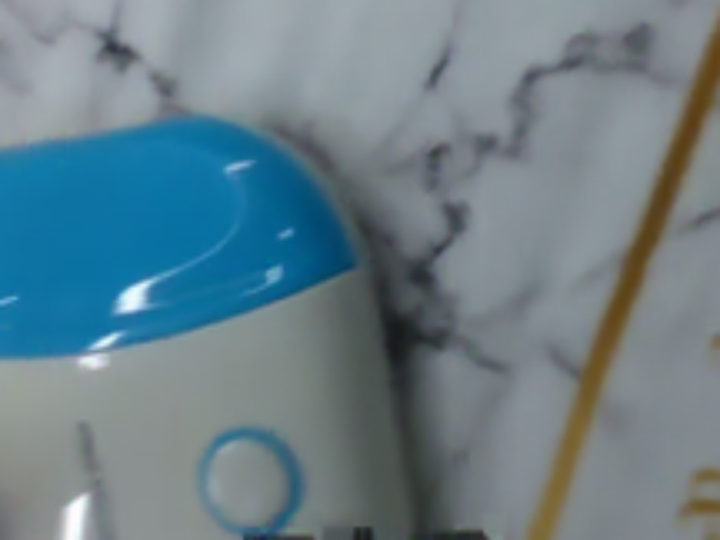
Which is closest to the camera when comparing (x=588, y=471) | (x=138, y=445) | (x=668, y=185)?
(x=668, y=185)

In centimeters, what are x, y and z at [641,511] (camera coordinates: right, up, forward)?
(6.5, -5.5, 35.0)

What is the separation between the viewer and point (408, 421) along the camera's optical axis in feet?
1.236

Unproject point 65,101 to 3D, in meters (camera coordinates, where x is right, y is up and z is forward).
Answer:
(-0.081, 0.046, 0.411)

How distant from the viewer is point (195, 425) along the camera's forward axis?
372 millimetres

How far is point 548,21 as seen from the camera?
1.091 feet

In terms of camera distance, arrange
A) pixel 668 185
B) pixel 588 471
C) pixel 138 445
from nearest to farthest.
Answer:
pixel 668 185 < pixel 588 471 < pixel 138 445

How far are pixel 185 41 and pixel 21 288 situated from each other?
77 mm

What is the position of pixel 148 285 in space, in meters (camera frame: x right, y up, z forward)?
(-0.052, -0.004, 0.373)

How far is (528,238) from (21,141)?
155 mm

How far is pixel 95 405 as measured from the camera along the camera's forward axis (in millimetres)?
385

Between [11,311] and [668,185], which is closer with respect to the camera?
[668,185]

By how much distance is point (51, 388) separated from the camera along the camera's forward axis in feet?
1.283

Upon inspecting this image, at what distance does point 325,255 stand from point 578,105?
7.0 cm

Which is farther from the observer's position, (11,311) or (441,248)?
(11,311)

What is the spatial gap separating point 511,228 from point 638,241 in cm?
3.1

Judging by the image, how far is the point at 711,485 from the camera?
340 millimetres

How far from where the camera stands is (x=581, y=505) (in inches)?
14.08

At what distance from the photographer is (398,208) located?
1.194ft

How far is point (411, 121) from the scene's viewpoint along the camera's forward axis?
1.170 feet

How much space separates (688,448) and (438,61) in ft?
0.343

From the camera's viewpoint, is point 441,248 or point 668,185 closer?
point 668,185

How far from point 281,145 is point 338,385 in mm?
59
